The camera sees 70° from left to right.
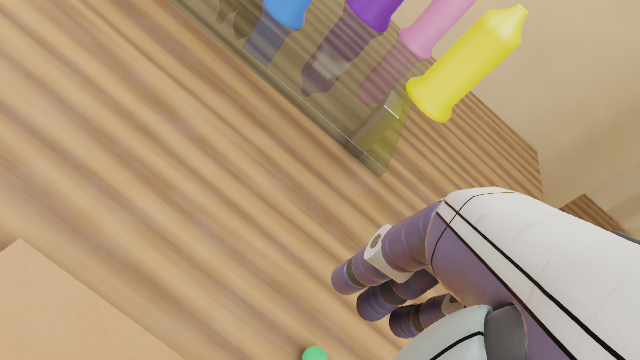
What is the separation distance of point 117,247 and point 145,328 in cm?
7.7

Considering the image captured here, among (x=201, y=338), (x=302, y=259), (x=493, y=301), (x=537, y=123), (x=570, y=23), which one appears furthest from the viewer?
(x=537, y=123)

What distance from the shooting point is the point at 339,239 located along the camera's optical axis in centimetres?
58.5

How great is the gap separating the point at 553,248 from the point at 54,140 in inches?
18.16

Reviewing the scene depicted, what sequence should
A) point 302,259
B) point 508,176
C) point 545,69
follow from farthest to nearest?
point 545,69 → point 508,176 → point 302,259

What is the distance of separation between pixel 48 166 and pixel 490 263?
0.429m

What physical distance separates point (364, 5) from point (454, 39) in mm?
634

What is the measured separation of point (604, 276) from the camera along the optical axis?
0.217ft

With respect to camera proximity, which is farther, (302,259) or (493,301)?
(302,259)

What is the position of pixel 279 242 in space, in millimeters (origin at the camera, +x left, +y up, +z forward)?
(46, -71, 522)

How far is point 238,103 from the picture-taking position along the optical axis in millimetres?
630

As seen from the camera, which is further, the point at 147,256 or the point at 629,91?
the point at 629,91

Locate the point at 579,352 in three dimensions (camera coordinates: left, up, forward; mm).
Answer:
(-34, -23, 60)

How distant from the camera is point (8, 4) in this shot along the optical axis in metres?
0.499

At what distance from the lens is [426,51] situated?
0.821 m

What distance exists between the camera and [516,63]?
1278 mm

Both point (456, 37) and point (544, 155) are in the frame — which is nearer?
point (456, 37)

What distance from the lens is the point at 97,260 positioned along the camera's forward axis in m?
0.390

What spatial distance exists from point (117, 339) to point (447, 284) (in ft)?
1.034

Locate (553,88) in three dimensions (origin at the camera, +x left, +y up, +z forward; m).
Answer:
(-0.652, 0.255, 1.282)

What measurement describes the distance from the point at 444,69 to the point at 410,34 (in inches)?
7.41

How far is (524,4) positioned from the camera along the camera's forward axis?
1196 mm

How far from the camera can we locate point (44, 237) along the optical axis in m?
0.376
